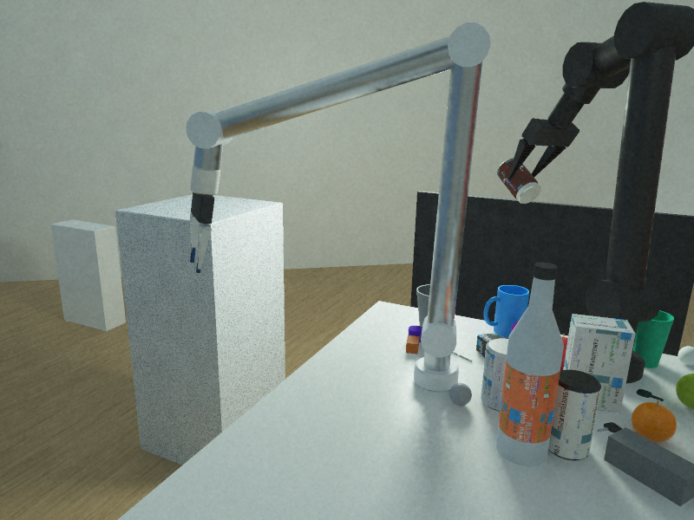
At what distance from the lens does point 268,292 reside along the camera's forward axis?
83.51 inches

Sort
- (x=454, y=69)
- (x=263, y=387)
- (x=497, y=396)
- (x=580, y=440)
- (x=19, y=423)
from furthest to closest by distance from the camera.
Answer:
(x=19, y=423) > (x=263, y=387) > (x=497, y=396) > (x=454, y=69) > (x=580, y=440)

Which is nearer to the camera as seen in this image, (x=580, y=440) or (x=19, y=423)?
(x=580, y=440)

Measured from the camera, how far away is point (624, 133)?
3.169 ft

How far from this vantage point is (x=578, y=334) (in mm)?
910

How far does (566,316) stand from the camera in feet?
5.05

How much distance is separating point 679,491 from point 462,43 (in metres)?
0.71

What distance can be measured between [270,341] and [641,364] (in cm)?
146.4

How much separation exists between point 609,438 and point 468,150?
495mm

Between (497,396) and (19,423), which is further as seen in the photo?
(19,423)

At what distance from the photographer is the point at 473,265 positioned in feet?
5.32

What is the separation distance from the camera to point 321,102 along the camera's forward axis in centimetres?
89.9

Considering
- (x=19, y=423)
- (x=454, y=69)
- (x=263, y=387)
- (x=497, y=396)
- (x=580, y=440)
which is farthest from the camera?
(x=19, y=423)

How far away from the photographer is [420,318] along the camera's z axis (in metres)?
1.24

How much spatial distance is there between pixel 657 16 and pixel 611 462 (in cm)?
71.6

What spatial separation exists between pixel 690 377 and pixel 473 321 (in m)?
0.48

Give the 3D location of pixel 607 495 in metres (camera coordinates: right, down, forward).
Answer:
(0.360, 0.325, 0.731)

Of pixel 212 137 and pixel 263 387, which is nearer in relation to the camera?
pixel 212 137

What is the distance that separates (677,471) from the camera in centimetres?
71.9

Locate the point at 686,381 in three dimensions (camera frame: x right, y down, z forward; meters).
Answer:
(0.601, 0.216, 0.937)

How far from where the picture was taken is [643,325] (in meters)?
1.07

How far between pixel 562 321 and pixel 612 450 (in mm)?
800

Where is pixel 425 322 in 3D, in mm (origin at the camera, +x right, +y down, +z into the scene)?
(148, 118, 996)
